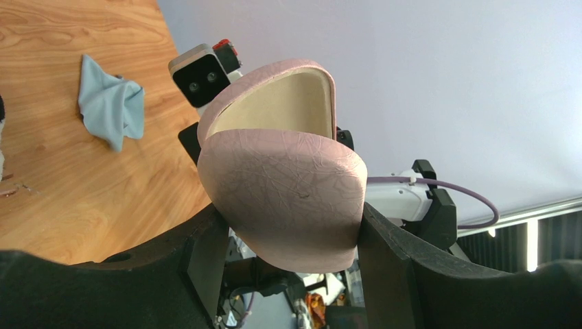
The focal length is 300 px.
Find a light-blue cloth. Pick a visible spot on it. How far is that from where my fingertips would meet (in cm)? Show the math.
Where the fingertips would meet: pixel (294, 204), depth ≈ 14.9 cm
Light-blue cloth: pixel (110, 94), depth ≈ 35.8 cm
Forward = object depth − fingertip depth = 35.8 − 14.9 = 20.9 cm
Right of the fingertips ≈ -22.6 cm
Down from the fingertips ≈ -10.8 cm
Distance = √(forward² + right² + down²) = √(20.9² + (-22.6)² + (-10.8)²) = 32.6 cm
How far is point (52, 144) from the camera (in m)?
0.284
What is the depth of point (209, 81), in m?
0.260
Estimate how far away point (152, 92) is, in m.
0.486
